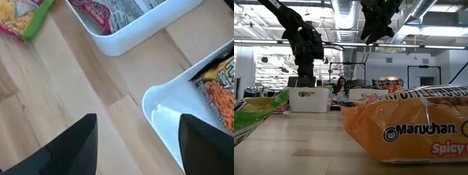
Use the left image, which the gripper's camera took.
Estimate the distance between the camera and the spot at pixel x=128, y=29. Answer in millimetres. about 310 mm
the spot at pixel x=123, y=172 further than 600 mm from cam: no
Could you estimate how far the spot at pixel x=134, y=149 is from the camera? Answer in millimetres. about 343 mm
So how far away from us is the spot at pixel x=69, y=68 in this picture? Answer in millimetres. about 383 mm
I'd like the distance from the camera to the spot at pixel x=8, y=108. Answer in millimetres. about 376 mm
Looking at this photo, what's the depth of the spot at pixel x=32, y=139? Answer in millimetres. about 361 mm
